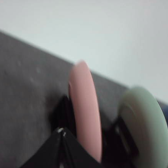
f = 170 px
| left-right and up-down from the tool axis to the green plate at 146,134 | 6.0 inches right, 4.4 inches down. |
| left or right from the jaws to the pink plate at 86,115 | Right. |
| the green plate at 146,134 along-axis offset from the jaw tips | 6.5 inches. |
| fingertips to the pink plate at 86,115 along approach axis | 4.7 inches. |
